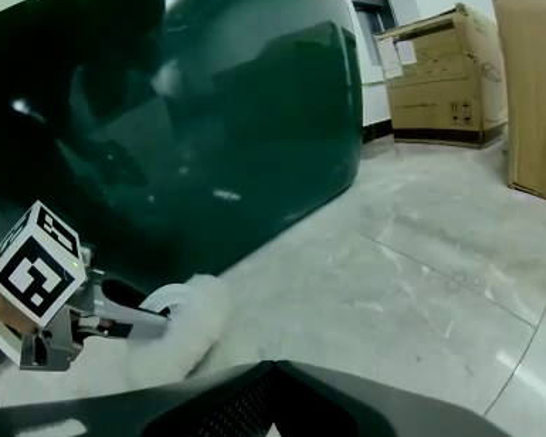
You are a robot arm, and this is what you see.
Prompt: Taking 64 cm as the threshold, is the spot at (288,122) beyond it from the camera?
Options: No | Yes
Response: No

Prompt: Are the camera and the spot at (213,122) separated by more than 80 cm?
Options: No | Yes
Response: No

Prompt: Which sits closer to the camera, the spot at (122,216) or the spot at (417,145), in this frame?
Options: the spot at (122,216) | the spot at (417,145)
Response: the spot at (122,216)

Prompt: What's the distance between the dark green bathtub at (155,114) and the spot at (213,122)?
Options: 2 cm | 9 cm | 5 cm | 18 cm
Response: 9 cm

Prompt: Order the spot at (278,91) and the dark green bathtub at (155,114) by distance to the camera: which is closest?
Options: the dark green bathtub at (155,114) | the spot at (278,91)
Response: the dark green bathtub at (155,114)

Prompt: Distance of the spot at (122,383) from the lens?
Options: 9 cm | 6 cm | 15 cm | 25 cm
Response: 25 cm

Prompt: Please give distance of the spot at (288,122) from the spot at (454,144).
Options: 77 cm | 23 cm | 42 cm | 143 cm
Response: 77 cm

